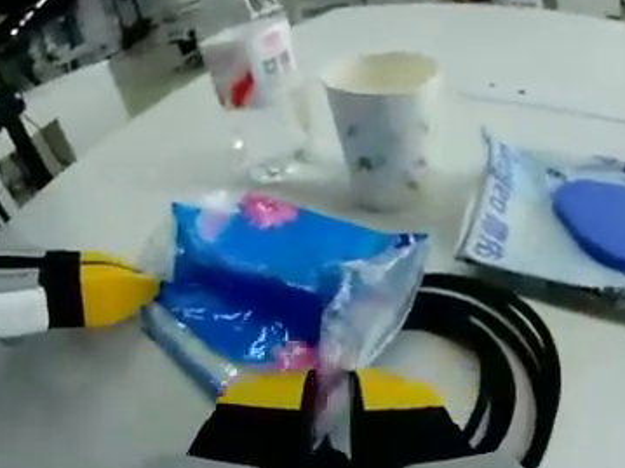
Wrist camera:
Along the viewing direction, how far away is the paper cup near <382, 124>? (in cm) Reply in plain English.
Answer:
In this image, the depth of the paper cup near <382, 124> is roughly 17.7 cm.
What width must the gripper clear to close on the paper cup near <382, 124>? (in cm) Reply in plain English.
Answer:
The breadth of the paper cup near <382, 124> is about 5.0 cm.
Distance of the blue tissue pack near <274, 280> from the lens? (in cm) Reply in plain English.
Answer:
In camera coordinates, the blue tissue pack near <274, 280> has a depth of 15.4 cm.
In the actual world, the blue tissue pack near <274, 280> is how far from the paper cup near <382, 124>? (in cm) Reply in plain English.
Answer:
The straight-line distance between the blue tissue pack near <274, 280> and the paper cup near <382, 124> is 9.0 cm.
